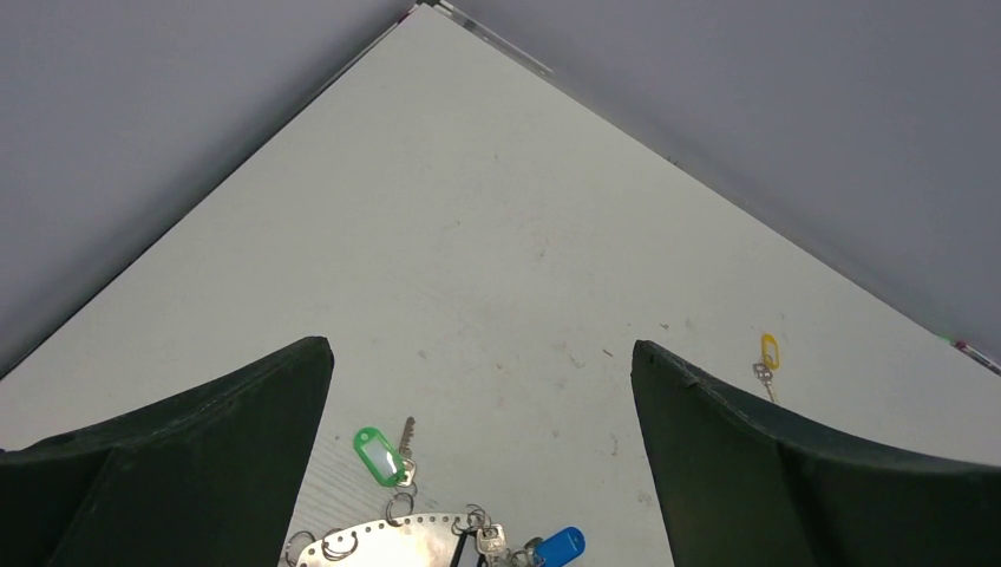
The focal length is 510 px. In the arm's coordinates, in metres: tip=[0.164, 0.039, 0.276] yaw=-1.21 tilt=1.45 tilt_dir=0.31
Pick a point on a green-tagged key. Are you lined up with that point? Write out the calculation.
Green-tagged key: pixel (380, 457)
Where the gripper would land, going straight down: (346, 497)
Offset right in the image: about 0.020 m
Offset up in the image: about 0.030 m
Image right, in the arm's axes = (cos(yaw), sin(yaw)) = (cos(-1.21), sin(-1.21)) = (0.353, -0.936)
Image up, in the arm's axes = (-sin(yaw), cos(yaw)) = (0.936, 0.353)
Move = offset right * image right + offset up * image up = 0.020 * (0.353, -0.936) + 0.030 * (0.936, 0.353) = (0.035, -0.008) m
New position = tip + move = (0.164, 0.039) + (0.035, -0.008) = (0.199, 0.031) m
Distance to move = sqrt(0.035^2 + (-0.008)^2) = 0.036 m
Lined up (within 0.02 m)? 0.036 >= 0.02, so no
